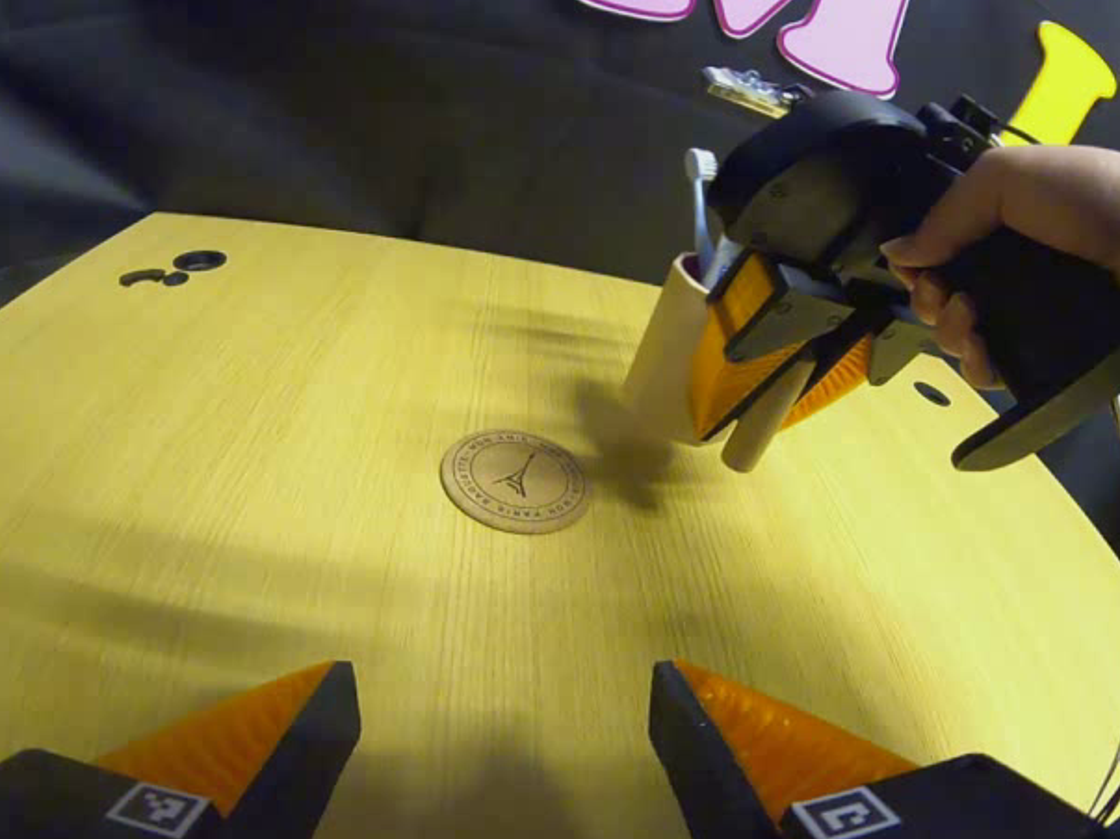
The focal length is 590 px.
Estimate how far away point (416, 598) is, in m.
0.27
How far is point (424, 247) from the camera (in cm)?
63.3
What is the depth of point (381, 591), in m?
0.26
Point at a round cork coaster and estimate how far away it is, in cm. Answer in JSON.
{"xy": [509, 476], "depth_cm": 35.2}
